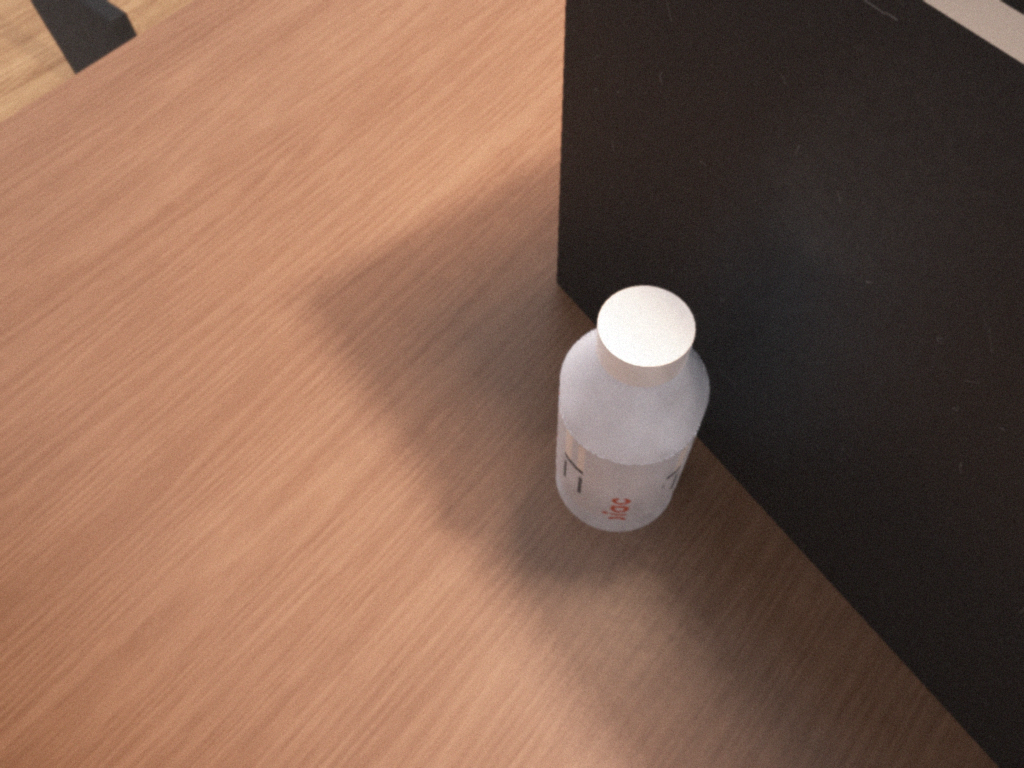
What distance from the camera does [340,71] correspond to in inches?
19.13

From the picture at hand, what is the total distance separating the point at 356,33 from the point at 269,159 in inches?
4.58

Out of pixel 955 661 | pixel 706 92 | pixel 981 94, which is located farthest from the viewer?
pixel 955 661

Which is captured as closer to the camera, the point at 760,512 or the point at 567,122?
the point at 567,122

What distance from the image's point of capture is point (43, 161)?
1.492 ft

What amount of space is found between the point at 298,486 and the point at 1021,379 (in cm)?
27.4

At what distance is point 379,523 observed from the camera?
0.340 m

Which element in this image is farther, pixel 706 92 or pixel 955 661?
pixel 955 661

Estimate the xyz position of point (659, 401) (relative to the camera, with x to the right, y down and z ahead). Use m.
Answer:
(0.048, 0.006, 0.254)

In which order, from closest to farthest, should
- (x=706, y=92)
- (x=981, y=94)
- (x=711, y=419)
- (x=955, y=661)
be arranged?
(x=981, y=94)
(x=706, y=92)
(x=955, y=661)
(x=711, y=419)

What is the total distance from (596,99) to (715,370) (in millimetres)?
112

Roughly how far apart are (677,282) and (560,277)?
0.334 feet

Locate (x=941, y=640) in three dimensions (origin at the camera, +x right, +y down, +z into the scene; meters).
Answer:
(0.149, 0.089, 0.274)

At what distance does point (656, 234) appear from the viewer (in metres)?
0.293

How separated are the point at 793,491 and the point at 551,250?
17.7cm

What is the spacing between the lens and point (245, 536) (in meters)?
0.339

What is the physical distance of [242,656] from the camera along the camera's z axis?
314mm

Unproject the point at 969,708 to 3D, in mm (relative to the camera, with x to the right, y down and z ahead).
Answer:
(164, 116, 282)

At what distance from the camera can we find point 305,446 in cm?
35.9

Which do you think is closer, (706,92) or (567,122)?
(706,92)

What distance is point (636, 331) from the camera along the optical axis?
9.61 inches

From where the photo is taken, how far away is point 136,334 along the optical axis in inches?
15.46

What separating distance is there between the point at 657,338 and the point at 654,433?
0.116ft
